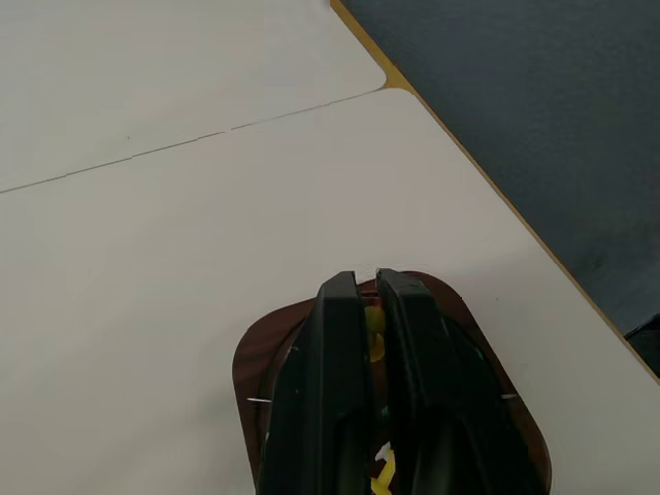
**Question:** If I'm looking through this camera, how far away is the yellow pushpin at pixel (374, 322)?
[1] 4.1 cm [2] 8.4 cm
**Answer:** 2

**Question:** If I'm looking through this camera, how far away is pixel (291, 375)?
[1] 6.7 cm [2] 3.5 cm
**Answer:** 1

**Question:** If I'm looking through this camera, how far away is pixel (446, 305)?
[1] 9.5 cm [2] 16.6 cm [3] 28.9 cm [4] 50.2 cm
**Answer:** 2

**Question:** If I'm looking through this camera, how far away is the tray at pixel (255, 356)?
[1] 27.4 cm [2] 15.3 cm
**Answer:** 2

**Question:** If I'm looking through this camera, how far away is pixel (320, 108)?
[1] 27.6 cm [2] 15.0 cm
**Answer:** 1

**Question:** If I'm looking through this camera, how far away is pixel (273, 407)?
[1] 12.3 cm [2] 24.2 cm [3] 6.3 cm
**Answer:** 3

